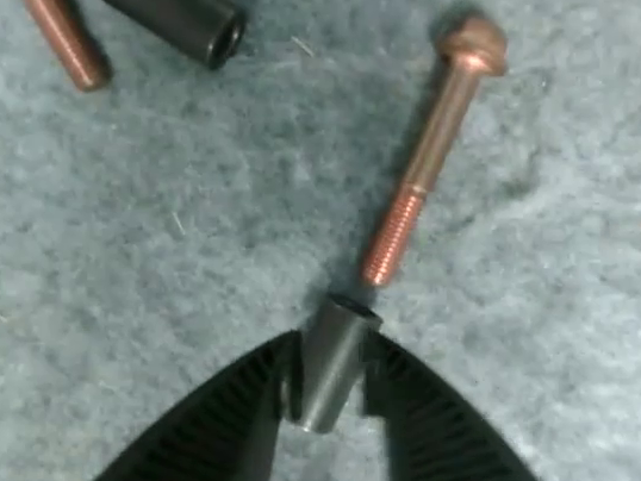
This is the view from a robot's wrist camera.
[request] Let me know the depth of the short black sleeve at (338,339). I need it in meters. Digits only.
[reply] 0.124
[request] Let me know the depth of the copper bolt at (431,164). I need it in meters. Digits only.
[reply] 0.132
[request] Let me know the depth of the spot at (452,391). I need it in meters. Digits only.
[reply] 0.099
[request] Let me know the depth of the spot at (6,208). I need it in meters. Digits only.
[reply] 0.143
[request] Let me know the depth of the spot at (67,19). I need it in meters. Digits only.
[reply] 0.131
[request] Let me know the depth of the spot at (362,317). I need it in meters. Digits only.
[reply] 0.125
